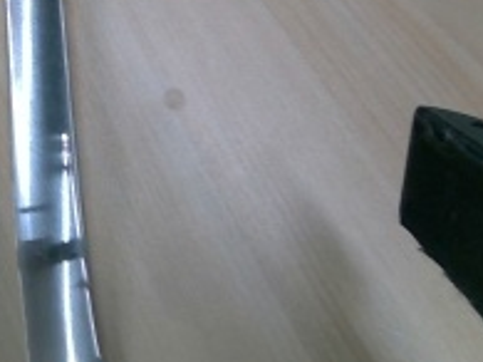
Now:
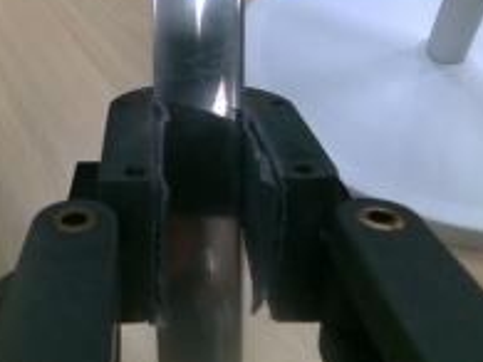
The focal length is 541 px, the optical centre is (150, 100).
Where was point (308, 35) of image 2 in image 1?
out of view
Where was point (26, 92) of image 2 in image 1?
out of view
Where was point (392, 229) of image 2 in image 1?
on the gripper
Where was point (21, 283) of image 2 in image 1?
on the gripper
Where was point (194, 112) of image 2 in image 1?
moved
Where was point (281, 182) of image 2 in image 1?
on the gripper
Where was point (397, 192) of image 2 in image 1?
out of view
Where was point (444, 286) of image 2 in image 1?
on the gripper
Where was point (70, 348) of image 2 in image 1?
on the gripper
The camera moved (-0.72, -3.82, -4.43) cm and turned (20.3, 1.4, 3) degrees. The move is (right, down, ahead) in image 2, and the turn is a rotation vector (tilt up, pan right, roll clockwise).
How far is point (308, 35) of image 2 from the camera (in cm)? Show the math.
Match in image 1: out of view, so can't triangulate
Depth: about 28.7 cm
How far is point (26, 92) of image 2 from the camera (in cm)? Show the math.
Match in image 1: out of view, so can't triangulate
Depth: about 29.1 cm
